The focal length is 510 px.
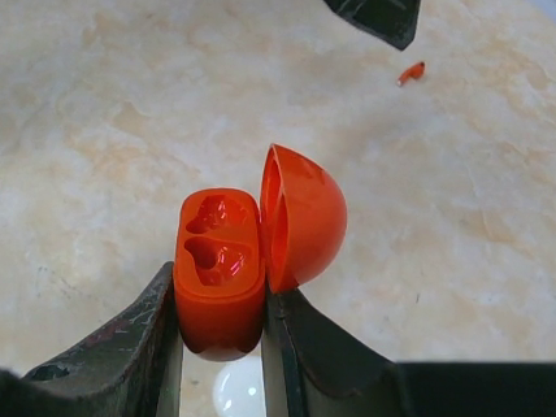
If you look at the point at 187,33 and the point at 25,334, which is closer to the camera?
the point at 25,334

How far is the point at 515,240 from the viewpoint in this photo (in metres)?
0.42

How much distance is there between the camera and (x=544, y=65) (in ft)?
1.75

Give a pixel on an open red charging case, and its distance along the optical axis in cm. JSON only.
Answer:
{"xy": [216, 278], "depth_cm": 11.8}

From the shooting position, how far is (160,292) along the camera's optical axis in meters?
0.12

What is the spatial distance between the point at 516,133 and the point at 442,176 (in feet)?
0.31

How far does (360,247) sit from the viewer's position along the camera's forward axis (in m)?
0.41

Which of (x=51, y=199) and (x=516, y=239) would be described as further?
(x=516, y=239)

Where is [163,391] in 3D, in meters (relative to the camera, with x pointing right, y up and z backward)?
(-0.020, -0.032, -0.089)

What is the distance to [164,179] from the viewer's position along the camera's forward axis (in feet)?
1.35

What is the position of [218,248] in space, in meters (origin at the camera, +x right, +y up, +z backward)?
(-0.015, -0.010, -0.124)

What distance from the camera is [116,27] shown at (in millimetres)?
491

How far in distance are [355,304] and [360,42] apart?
0.28 m

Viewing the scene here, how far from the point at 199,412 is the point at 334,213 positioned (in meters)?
0.26

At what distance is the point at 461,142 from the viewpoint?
47.0 cm

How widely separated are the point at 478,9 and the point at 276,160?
532mm

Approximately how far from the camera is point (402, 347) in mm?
369

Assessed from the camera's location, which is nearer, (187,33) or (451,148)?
(451,148)
